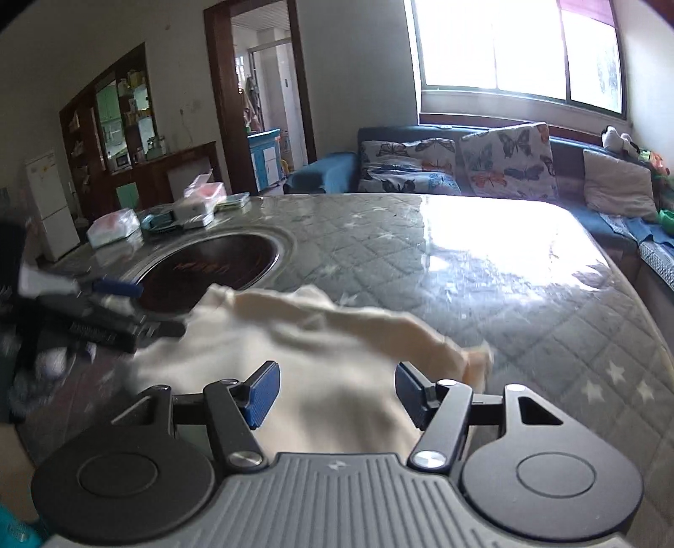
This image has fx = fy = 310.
Input: Pixel x=565, y=329 or pixel x=463, y=167: which one is farther away from the camera?
Output: That's pixel x=463, y=167.
Input: Pixel x=163, y=197 or pixel x=260, y=58: which one is farther away from the camera?
Output: That's pixel x=260, y=58.
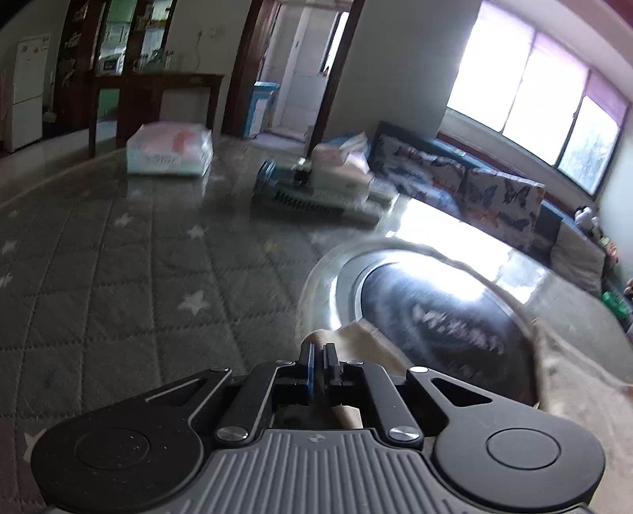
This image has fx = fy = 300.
Input: Pixel x=76, y=380 or pixel x=383, y=285: which one is farther away from the camera?
Output: That's pixel x=383, y=285.
Input: Pixel x=305, y=61 or pixel x=450, y=417: which one is farther away from the camera?
Output: That's pixel x=305, y=61.
